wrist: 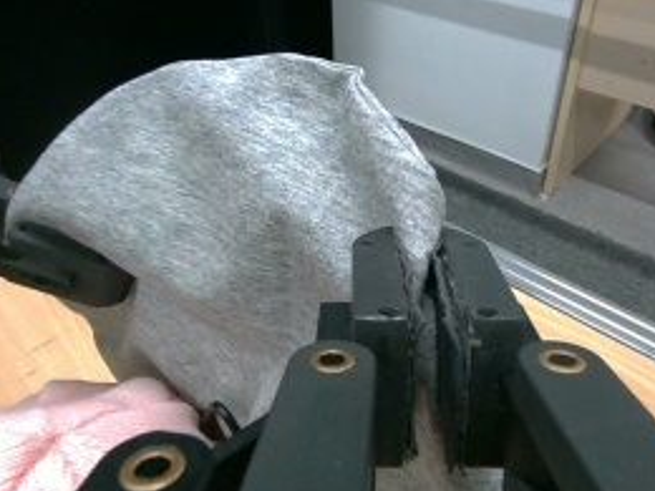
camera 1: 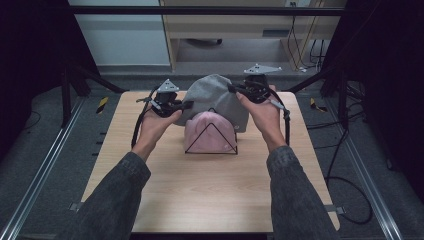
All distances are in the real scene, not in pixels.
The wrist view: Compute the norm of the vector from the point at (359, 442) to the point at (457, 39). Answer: Around 1.510m.
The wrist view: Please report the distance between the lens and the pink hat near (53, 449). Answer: The pink hat near (53, 449) sits about 0.147m away.
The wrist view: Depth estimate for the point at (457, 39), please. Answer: Looks like 1.414m.
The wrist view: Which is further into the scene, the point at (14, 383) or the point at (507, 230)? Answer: My answer is the point at (507, 230).
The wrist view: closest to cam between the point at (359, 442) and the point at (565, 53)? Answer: That's the point at (359, 442).
